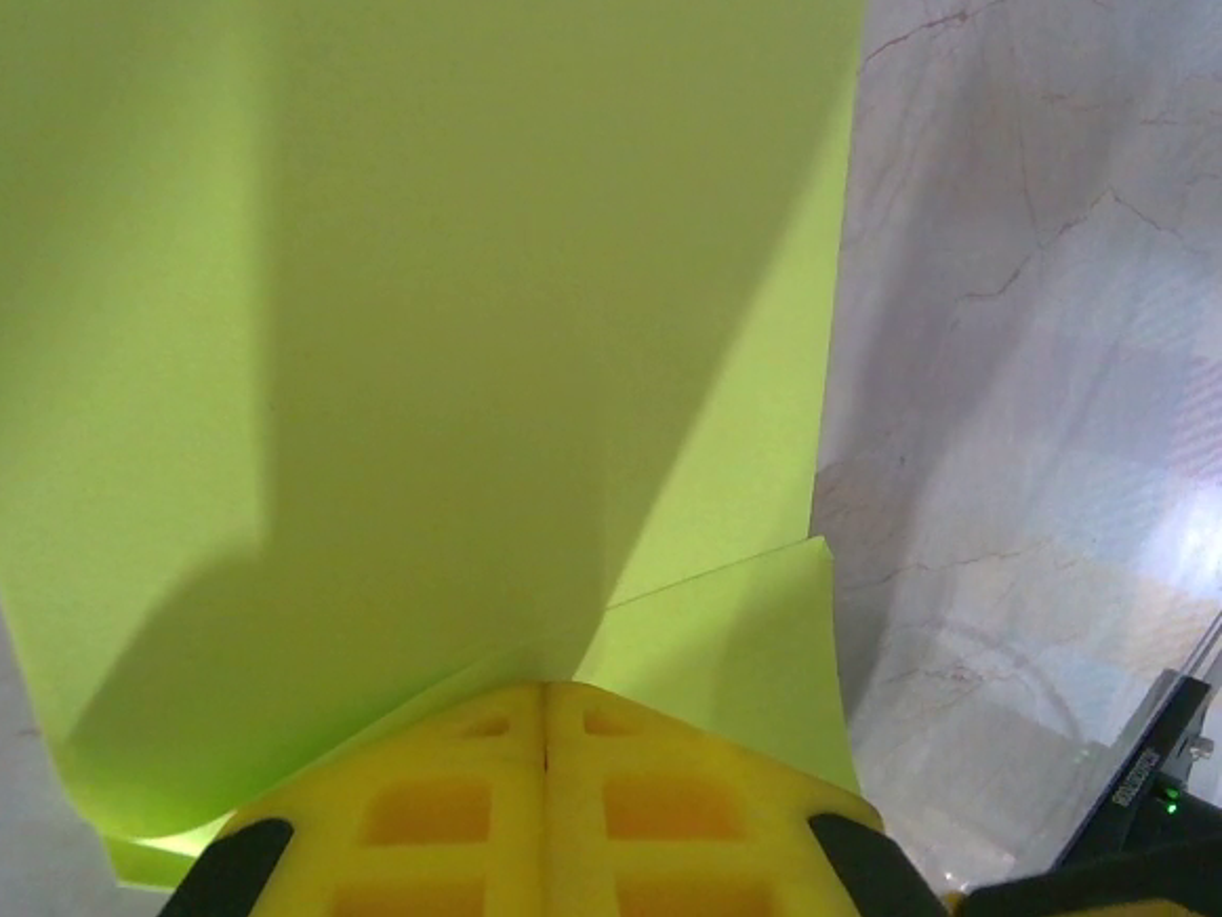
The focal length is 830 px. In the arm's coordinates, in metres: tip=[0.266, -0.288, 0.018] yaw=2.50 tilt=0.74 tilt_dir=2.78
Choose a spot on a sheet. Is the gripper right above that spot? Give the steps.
Sheet: pixel (404, 287)
Spot straight below the gripper: (531, 721)
Error right in the picture ~ -0.015 m
Error up in the picture ~ 0.050 m
Picture right, in the arm's axes = (cos(yaw), sin(yaw)) = (cos(2.50), sin(2.50)) = (-0.801, 0.598)
Picture up, in the arm's axes = (-sin(yaw), cos(yaw)) = (-0.598, -0.801)
Move = error right * picture right + error up * picture up = -0.015 * (-0.801, 0.598) + 0.050 * (-0.598, -0.801) = (-0.018, -0.049) m
Goal = tip + move = (0.266, -0.288) + (-0.018, -0.049) = (0.248, -0.337) m
Distance to move = sqrt((-0.018)**2 + (-0.049)**2) = 0.052 m
Lined up (within 0.02 m)? 0.052 >= 0.02, so no
